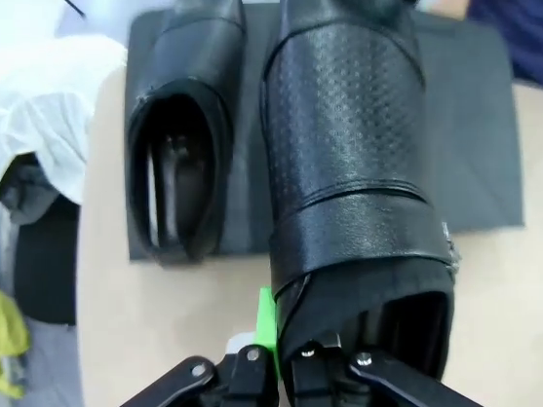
[request] From the camera's point of view, how much farther is pixel (449, 140) than pixel (332, 315) in mm? Digits only.
[reply] 236
[request] Can you tell if pixel (151, 166) is closer to the camera than pixel (478, 392)? (yes/no)
[reply] Yes
[request] distance camera pixel (471, 126)
Answer in mm. Digits only.
[reply] 336
[request] Estimate how far from the lens pixel (435, 316) is. Answer in mm. Digits only.
[reply] 111
[request] How far into the scene is pixel (143, 200), counting from the camera in mm? Digits only.
[reply] 262
[request] Taking depth into account, what's the distance between pixel (449, 140) and pixel (471, 126) in mm? Digits only.
[reply] 36
[request] Can you estimate how far pixel (478, 392) is from pixel (332, 315) in mm? Digits only.
[reply] 395
